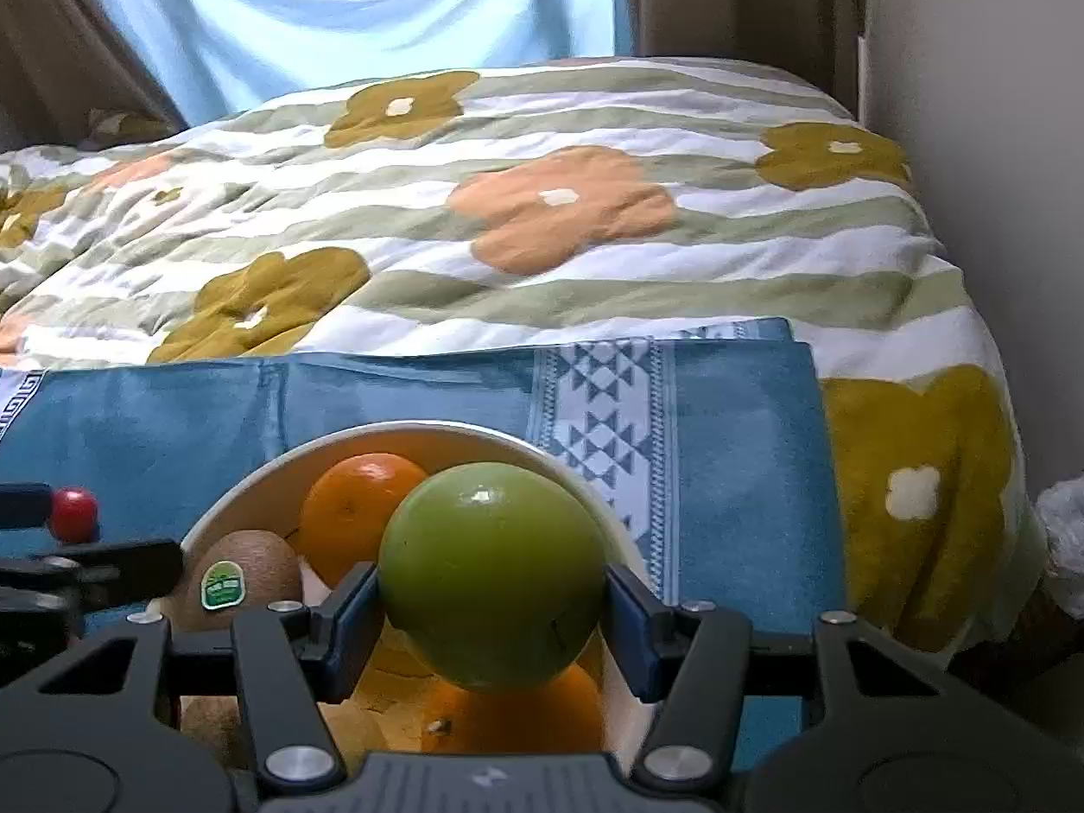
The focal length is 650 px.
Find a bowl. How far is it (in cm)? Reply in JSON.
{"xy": [269, 498], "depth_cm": 27.5}
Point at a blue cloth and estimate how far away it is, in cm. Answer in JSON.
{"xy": [244, 0], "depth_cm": 127.5}
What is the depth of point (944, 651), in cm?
41.5
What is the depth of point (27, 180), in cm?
118.1
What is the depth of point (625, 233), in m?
0.72
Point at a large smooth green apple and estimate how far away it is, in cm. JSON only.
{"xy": [489, 562], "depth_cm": 11.9}
